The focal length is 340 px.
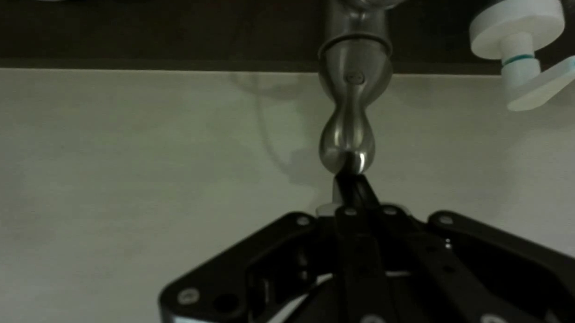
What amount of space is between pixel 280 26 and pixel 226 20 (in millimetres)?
55

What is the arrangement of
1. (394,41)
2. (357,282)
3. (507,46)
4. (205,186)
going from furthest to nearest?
(205,186), (394,41), (507,46), (357,282)

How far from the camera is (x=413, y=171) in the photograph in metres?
0.34

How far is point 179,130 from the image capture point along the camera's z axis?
35.8 cm

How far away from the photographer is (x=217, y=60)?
1.127 ft

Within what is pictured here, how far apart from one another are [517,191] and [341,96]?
0.817ft

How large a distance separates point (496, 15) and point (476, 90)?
10.8 centimetres

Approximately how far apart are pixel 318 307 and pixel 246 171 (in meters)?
0.28

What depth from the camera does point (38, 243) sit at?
0.37 meters

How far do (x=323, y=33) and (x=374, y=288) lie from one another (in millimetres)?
191

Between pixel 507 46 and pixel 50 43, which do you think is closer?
pixel 507 46

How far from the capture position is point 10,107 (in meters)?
0.37

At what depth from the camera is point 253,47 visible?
0.34 metres

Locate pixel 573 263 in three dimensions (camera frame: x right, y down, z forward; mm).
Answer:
(81, 29, 97)

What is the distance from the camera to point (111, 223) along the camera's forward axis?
363mm

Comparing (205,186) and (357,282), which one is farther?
(205,186)

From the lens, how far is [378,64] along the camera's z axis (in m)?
0.21

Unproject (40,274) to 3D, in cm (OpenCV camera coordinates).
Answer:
(-26.5, 12.1, 36.8)

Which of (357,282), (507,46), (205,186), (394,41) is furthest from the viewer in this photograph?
(205,186)

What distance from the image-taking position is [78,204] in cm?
36.5

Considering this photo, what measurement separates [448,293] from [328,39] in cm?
18.4

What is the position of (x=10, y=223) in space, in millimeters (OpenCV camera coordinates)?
(-296, 66, 368)

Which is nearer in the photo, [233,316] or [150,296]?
[233,316]
